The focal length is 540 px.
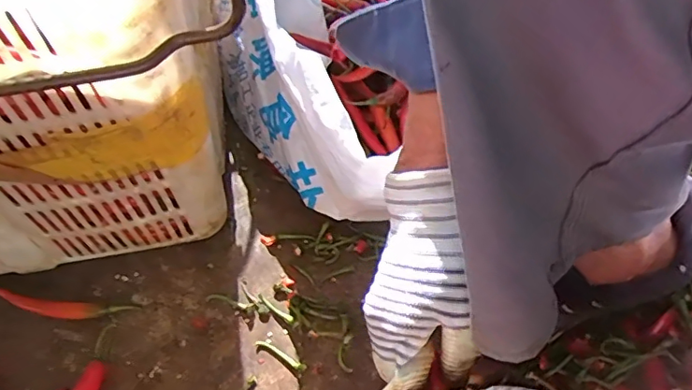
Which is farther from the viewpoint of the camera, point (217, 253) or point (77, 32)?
point (217, 253)

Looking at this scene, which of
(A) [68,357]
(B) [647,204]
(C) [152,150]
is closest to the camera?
(B) [647,204]

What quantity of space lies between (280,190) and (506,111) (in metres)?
0.405

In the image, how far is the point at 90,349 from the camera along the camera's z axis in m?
0.507

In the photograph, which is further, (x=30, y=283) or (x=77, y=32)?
(x=30, y=283)

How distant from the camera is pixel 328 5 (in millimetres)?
627

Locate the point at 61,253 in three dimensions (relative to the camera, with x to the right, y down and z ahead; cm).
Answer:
(-28.1, 5.8, 52.2)

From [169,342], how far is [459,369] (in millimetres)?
288

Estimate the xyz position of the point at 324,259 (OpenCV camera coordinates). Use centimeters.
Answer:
(-2.3, 6.6, 54.6)

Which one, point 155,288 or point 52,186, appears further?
point 155,288

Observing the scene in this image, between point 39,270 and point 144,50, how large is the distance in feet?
1.030

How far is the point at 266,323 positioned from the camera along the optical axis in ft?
1.668

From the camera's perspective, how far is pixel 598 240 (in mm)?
348

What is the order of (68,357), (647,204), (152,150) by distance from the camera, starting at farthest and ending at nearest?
(68,357)
(152,150)
(647,204)

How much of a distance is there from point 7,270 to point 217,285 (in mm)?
216

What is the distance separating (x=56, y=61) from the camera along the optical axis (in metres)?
0.342

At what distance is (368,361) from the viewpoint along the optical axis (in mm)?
482

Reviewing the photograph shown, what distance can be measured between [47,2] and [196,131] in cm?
15.8

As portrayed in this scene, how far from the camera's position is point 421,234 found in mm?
347

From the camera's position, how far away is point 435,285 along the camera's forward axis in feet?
1.096

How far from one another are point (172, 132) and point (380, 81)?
249 mm

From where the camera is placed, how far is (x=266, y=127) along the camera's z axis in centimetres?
57.9

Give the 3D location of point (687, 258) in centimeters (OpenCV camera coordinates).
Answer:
(25.5, 4.7, 41.0)
